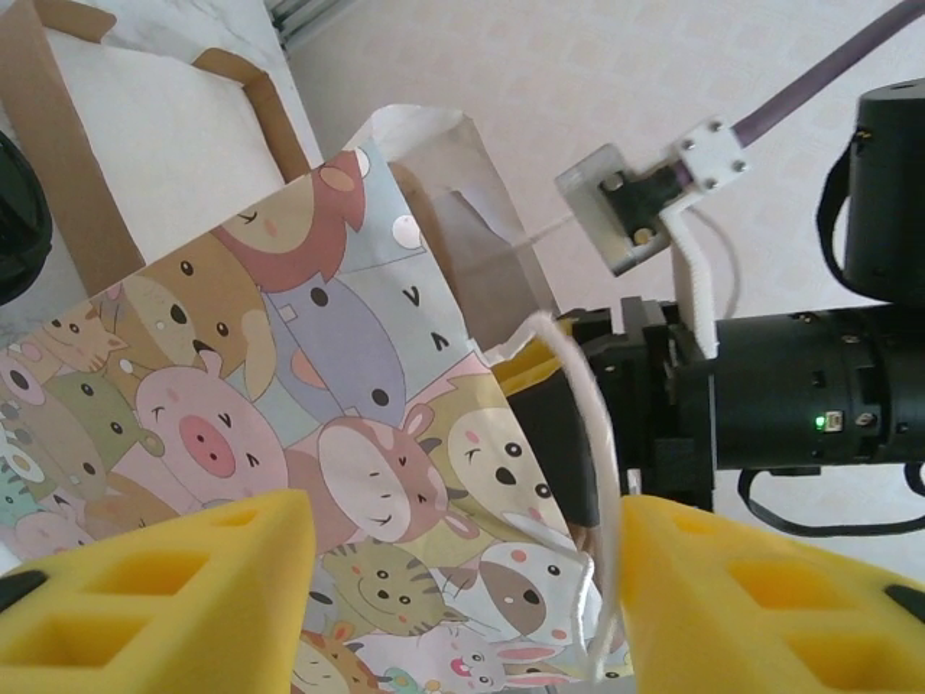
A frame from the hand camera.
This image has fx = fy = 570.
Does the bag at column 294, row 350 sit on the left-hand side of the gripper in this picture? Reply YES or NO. YES.
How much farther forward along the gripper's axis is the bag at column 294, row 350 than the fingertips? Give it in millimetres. 81 millimetres.
